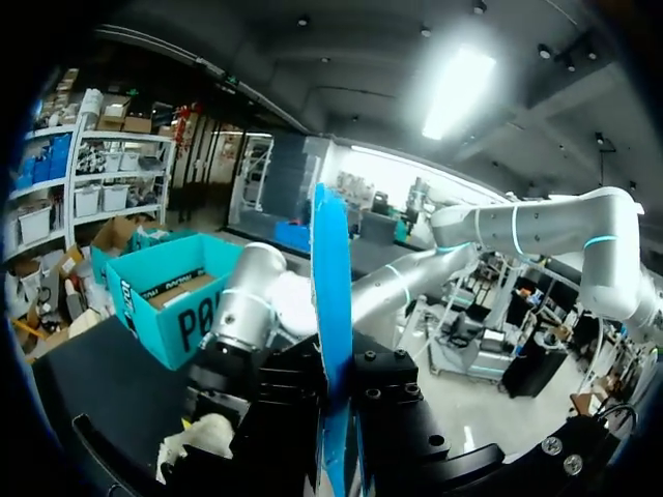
In terms of distance to the camera, between point (328, 108) and point (291, 79) the larger belongs to point (328, 108).
The direct distance between point (410, 78) and point (291, 79) works out to 1.98 m.
The difference in camera distance, point (500, 161) minus point (175, 122), is 1.37 m.
